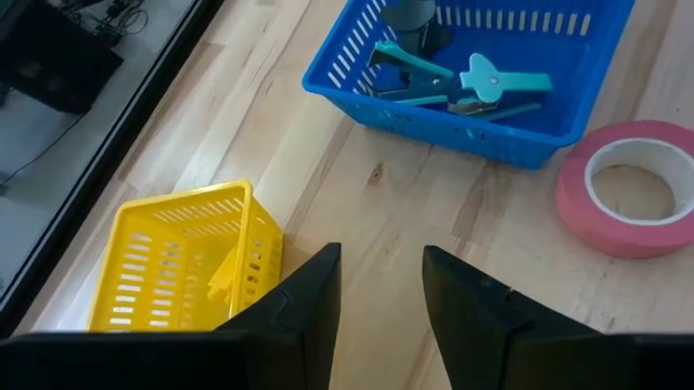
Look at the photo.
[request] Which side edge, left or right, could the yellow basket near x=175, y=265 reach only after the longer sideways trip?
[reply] right
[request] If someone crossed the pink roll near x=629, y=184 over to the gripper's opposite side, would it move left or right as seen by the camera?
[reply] left
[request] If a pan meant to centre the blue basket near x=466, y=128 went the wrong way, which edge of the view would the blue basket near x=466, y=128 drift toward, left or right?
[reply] right
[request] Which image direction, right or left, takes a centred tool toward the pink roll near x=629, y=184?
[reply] right
